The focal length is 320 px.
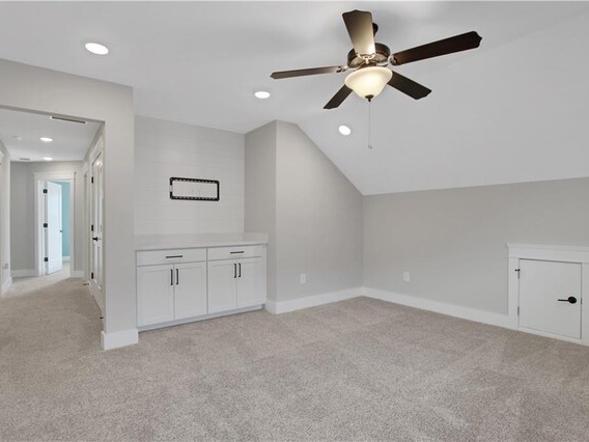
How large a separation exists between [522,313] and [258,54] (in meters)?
3.61

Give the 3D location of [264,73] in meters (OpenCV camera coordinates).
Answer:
(-0.26, -1.31, 2.84)

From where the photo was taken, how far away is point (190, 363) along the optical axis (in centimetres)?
267

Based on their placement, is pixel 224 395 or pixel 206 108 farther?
pixel 206 108

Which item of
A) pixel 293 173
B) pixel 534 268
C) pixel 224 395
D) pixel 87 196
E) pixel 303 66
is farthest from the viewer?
pixel 87 196

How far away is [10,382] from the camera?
2.36 m

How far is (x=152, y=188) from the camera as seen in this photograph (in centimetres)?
395

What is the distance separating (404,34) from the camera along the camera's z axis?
7.43ft

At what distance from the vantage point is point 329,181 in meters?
4.63

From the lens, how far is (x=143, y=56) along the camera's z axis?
254cm

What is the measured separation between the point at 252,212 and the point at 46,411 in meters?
2.96

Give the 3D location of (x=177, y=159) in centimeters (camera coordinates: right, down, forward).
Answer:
(-149, -79, 411)

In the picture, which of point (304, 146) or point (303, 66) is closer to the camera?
point (303, 66)

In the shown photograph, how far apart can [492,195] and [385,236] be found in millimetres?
1524

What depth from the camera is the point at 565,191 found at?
312 centimetres

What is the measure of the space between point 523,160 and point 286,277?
9.44 ft

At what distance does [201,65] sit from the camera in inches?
106

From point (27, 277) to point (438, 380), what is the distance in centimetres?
776

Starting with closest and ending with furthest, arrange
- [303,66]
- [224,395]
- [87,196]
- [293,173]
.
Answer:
[224,395], [303,66], [293,173], [87,196]

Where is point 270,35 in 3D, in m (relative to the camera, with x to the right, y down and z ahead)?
(-0.17, -1.31, 2.27)

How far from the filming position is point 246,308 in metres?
4.10

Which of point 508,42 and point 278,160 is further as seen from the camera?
point 278,160

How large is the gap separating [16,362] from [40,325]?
1080mm
